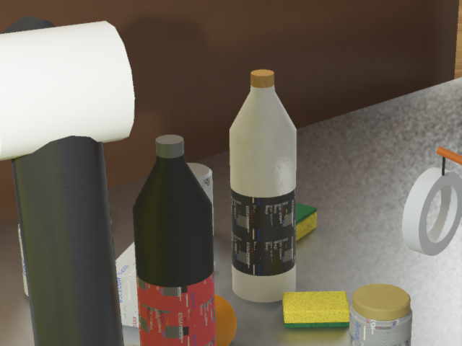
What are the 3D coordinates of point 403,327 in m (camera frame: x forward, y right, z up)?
(1.247, 0.201, -0.180)

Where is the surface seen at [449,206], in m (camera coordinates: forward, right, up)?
(1.397, 0.285, -0.044)

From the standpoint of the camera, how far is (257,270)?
1435mm

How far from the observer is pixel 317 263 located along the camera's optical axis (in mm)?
1558

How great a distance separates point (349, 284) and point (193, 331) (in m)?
0.366

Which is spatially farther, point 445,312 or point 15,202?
point 15,202

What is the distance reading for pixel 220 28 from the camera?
1.988m

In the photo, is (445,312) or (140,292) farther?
(445,312)

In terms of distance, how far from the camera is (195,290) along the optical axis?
117.7 centimetres

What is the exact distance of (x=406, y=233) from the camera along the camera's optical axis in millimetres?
1340

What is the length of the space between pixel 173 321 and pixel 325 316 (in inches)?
10.66

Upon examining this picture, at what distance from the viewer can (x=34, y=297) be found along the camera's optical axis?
920 mm

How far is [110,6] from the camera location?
1816mm

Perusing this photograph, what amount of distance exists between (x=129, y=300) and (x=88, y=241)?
19.50 inches

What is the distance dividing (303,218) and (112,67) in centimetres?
80.5

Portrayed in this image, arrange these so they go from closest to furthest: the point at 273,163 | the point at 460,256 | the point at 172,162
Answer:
the point at 172,162 → the point at 273,163 → the point at 460,256

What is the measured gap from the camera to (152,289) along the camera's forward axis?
3.860ft
